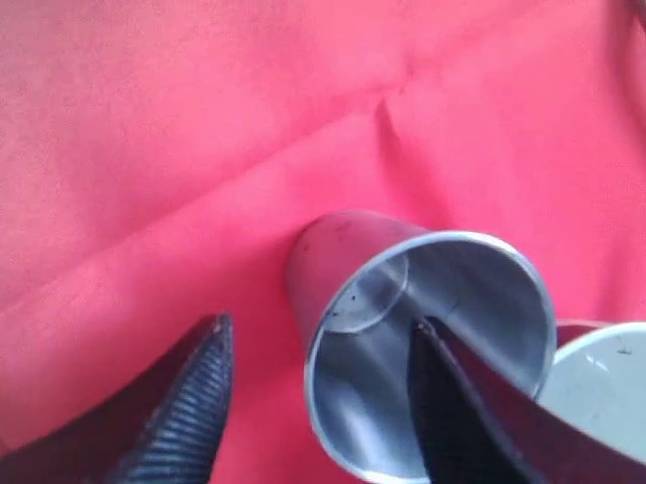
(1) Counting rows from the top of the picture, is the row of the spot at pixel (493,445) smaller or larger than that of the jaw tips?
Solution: Larger
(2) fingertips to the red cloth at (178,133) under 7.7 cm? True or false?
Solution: False
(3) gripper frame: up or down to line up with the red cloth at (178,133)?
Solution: Up
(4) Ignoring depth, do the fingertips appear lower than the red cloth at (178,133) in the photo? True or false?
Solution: True
